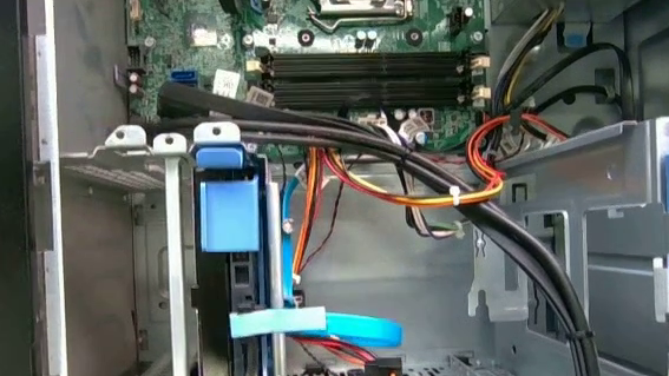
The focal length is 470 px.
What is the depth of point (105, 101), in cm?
27.6
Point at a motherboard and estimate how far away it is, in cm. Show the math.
Location: (363, 35)
Edges: (129, 51), (483, 51)
Apparent size = 483 - 129 = 354 px
True size ≈ 24.2 cm
Distance = focal length × true size / apparent size = 470 × 24.2 / 354 = 32.1 cm
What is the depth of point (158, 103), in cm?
27.3
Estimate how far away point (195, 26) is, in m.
0.316
